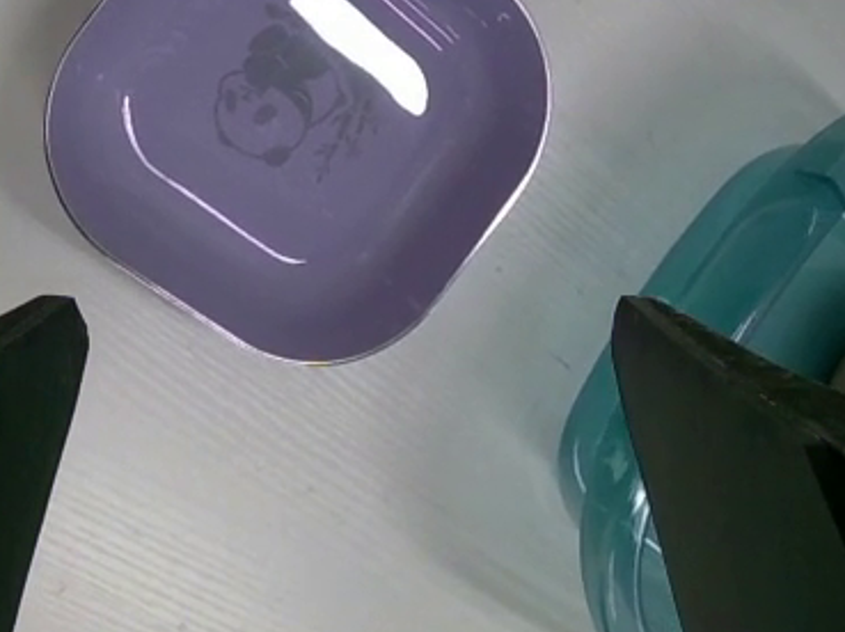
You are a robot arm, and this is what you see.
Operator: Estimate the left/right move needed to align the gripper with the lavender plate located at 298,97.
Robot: Left: 0.8 inches
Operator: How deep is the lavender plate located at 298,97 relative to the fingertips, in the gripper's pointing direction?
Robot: 5.7 inches
